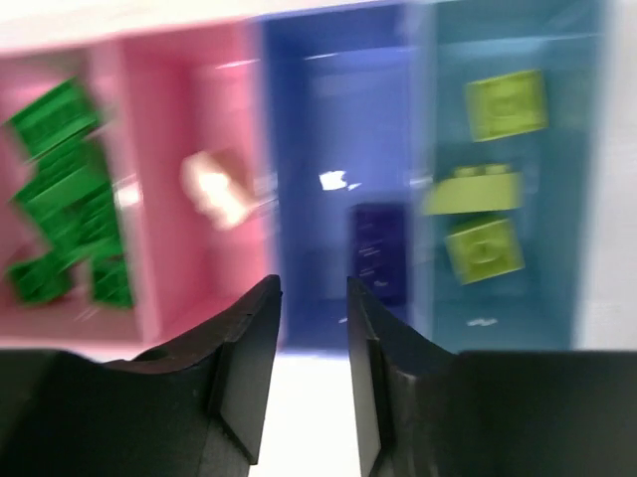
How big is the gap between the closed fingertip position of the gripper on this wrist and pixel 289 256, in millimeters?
64

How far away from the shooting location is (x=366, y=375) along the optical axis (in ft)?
0.27

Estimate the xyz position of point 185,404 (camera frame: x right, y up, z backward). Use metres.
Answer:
(-0.021, -0.025, -0.057)

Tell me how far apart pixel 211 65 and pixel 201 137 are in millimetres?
46

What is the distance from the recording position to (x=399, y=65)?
0.762 feet

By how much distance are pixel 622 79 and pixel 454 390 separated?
0.26m

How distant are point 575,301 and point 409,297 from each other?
9.1cm

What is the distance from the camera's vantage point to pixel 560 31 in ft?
0.66

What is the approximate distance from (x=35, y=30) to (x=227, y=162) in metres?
0.17

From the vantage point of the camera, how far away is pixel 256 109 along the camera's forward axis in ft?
0.60

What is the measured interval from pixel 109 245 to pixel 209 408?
0.773 feet

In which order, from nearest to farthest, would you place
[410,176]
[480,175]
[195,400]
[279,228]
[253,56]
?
1. [195,400]
2. [253,56]
3. [279,228]
4. [480,175]
5. [410,176]

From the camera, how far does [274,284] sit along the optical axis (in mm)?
146

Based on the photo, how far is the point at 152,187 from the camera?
21.3 centimetres

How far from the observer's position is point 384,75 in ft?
0.77

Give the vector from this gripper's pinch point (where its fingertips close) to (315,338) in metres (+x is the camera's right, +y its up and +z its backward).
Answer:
(-0.001, -0.037, -0.064)

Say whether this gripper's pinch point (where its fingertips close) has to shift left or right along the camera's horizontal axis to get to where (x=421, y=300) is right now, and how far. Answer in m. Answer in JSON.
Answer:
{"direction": "right", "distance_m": 0.053}

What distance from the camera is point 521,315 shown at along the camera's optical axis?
0.747 ft

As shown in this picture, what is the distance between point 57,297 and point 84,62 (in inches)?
6.62

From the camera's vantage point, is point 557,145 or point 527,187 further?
point 527,187

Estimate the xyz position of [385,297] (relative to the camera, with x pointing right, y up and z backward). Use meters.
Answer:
(0.037, -0.040, -0.252)

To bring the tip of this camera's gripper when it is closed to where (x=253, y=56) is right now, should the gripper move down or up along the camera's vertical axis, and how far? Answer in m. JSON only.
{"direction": "up", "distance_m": 0.101}

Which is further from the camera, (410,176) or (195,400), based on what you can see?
(410,176)

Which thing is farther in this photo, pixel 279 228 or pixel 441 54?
pixel 441 54

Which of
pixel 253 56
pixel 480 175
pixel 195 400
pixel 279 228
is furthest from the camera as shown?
pixel 480 175

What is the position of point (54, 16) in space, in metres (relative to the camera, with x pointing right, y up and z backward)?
(-0.187, 0.150, -0.264)

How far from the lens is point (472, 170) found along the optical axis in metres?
0.22
